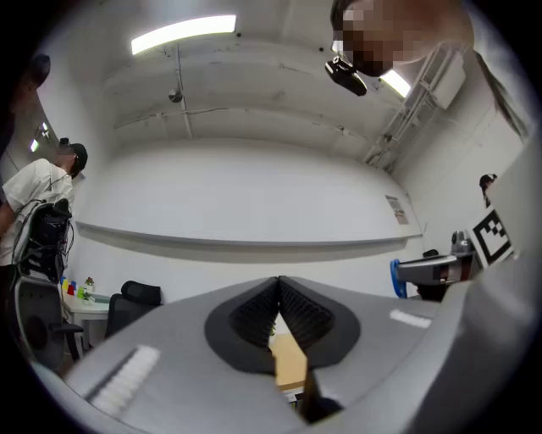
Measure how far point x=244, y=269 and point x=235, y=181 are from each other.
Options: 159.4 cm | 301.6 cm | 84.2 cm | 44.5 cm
84.2 cm
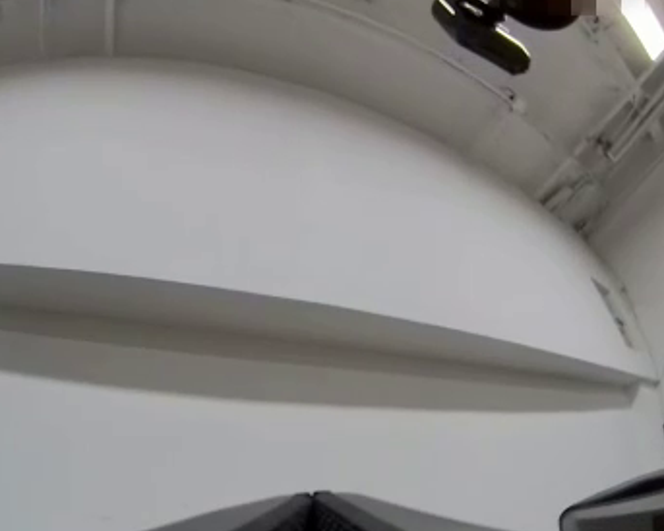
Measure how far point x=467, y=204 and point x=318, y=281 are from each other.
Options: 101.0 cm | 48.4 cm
101.0 cm
